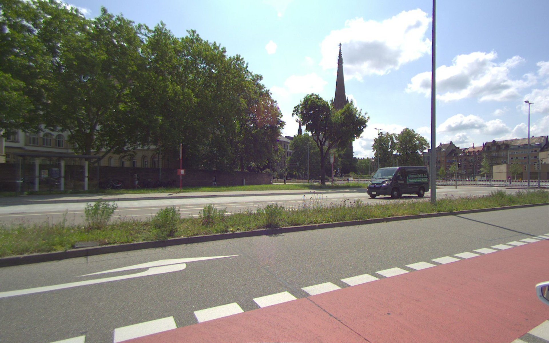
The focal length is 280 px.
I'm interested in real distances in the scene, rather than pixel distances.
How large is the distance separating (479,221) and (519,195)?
9.14 meters

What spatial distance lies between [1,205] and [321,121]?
2830 cm

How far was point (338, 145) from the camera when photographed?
34.9m

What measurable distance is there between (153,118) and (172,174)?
10766mm

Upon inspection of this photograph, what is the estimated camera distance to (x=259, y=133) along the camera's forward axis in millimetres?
43069

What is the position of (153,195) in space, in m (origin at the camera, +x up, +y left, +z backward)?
(-1.36, 7.85, -17.88)

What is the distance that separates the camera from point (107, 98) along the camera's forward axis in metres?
22.4

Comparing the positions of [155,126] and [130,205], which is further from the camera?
[155,126]

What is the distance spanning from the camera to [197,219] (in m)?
7.24

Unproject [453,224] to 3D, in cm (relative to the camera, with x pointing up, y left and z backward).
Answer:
(-144, -527, -836)

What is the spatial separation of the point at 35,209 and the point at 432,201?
1731cm

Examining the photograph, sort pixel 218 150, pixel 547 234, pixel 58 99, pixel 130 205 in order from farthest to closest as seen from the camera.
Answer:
pixel 218 150, pixel 58 99, pixel 130 205, pixel 547 234

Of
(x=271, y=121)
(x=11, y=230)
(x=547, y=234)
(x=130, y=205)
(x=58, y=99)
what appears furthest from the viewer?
(x=271, y=121)

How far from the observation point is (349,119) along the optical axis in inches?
1309

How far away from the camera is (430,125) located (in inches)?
477

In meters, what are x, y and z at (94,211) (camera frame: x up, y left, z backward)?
(-0.82, 4.12, -6.37)

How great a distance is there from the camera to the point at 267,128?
5369cm

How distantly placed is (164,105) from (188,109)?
295 cm

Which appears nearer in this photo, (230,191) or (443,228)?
(443,228)

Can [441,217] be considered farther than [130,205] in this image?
No

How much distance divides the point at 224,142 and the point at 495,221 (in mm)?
33696

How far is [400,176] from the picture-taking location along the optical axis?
19595 mm

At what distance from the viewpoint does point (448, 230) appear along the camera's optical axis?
7422mm
